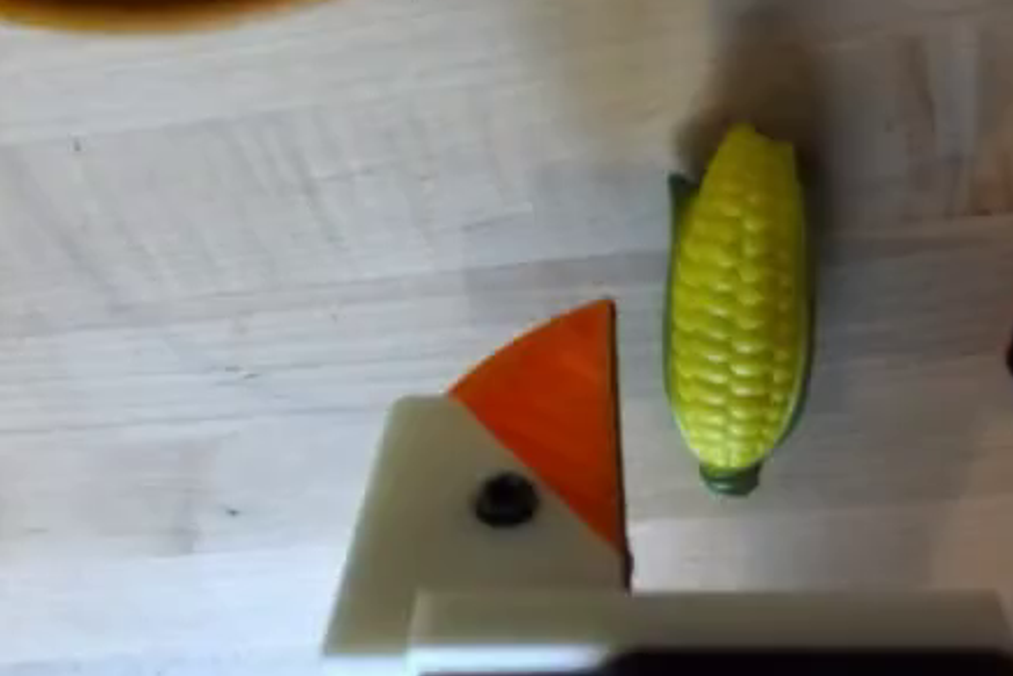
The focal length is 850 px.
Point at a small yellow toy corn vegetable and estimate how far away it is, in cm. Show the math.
Position in the image: (742, 254)
Endpoints: (667, 311), (812, 311)
Span in the image = 812 - 667 = 145 px
Real span: about 3.3 cm
Distance = focal length * real span / span in the image = 850 * 3.3 / 145 = 19.3 cm
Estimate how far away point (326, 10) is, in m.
0.189
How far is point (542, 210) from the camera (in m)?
0.210
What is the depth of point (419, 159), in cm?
20.5
